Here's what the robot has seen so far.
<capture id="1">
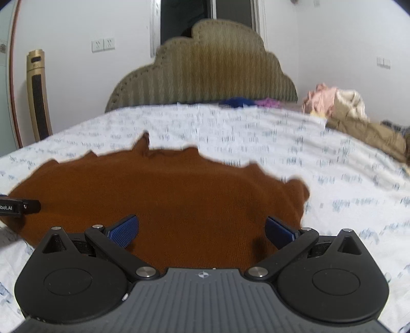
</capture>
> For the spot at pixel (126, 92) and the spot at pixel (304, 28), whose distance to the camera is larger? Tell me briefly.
The spot at pixel (304, 28), by depth.
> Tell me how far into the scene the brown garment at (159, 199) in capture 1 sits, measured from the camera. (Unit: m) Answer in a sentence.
The depth is 0.2 m.
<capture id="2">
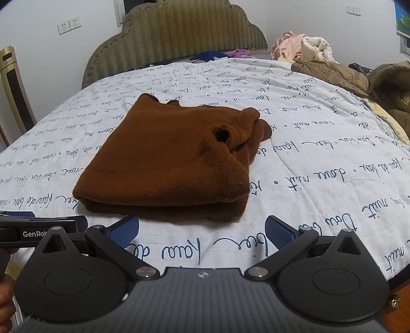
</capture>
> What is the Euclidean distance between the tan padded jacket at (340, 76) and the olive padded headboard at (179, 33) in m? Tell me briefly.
approx 1.4 m
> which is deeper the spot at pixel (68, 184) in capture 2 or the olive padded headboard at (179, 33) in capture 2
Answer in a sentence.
That's the olive padded headboard at (179, 33) in capture 2.
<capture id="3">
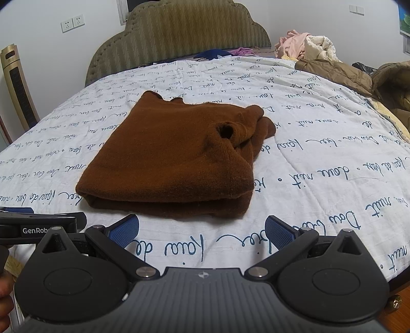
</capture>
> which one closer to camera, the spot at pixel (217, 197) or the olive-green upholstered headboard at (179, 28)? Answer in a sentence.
The spot at pixel (217, 197) is in front.
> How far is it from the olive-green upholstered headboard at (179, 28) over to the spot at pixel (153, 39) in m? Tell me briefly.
Straight line: 0.3 m.
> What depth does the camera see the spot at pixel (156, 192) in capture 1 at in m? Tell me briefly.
Estimated at 0.2 m.
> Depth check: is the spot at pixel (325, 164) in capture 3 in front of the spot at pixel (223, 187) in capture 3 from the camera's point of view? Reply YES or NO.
NO
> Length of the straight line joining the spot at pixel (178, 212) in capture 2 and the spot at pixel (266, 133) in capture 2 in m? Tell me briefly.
0.2 m or so.
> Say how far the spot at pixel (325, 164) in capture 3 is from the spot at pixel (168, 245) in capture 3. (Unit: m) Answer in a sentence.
The distance is about 0.2 m.
